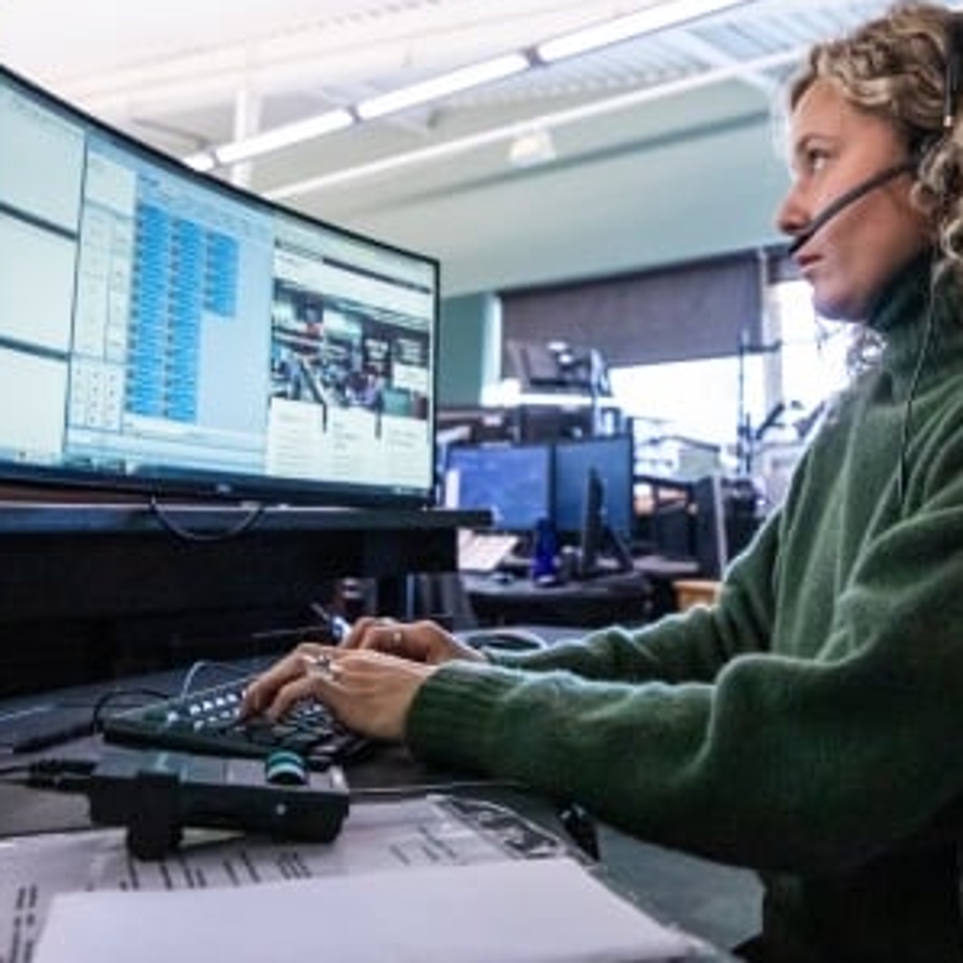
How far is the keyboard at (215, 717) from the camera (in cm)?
78.7
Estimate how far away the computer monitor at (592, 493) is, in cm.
343.8
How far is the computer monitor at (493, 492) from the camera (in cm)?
362.4
